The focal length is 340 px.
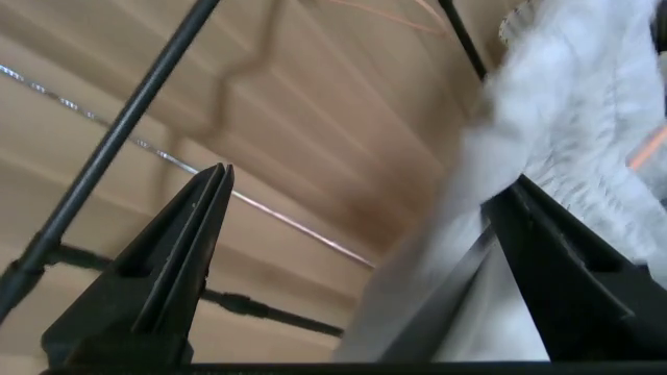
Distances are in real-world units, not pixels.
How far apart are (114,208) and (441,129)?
2.958ft

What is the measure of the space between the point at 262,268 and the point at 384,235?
1.270 feet

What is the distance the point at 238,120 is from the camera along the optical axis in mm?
664

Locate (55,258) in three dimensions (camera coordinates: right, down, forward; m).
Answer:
(-0.304, 0.084, 0.379)

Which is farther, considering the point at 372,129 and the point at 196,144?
the point at 372,129

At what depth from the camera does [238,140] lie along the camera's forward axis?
2.276 ft

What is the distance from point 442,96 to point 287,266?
0.672 meters

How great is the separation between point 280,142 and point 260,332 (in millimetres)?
499

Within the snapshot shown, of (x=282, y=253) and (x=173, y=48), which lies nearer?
(x=173, y=48)

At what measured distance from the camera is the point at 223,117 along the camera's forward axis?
0.651m

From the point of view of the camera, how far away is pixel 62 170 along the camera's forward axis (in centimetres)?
51.5

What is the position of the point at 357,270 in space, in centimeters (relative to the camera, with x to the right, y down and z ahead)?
(8.8, 24.5, 97.7)

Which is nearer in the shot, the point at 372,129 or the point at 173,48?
the point at 173,48

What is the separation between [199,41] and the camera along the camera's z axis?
1.852 feet

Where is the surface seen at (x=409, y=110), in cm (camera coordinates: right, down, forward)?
(22.5, -20.5, 94.0)

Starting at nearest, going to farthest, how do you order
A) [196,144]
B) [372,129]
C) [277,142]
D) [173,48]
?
[173,48] < [196,144] < [277,142] < [372,129]

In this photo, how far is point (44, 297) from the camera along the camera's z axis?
1.817 ft

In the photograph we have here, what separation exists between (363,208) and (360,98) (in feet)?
0.951

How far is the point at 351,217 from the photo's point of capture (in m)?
0.885

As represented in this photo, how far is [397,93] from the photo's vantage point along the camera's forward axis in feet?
2.937

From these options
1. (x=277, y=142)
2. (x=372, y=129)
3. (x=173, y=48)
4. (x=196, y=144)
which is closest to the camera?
(x=173, y=48)

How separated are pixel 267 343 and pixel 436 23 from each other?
3.148 ft

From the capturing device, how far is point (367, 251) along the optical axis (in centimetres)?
97.5
